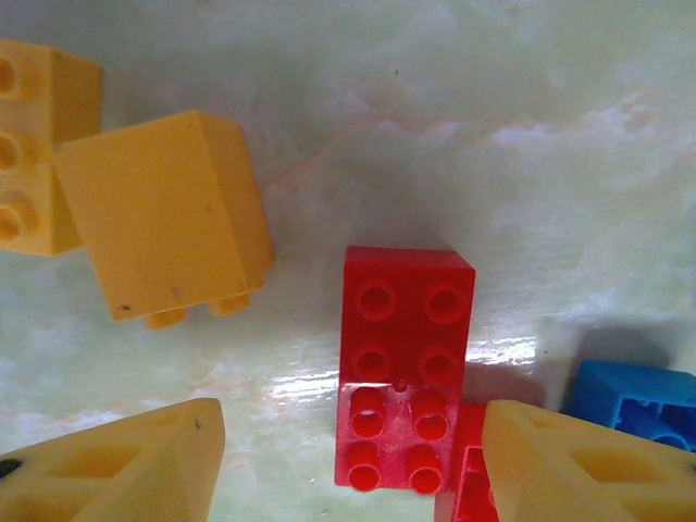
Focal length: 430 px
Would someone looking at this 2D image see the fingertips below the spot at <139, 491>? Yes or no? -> No
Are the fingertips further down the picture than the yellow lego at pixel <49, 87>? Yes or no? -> Yes
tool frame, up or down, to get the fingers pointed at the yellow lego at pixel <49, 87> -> up
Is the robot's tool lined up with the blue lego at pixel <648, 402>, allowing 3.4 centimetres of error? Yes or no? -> No
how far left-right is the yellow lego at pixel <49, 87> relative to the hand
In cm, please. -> left by 6.8
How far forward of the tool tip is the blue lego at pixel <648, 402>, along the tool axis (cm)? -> 0.9
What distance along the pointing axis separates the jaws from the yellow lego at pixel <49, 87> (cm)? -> 3.1
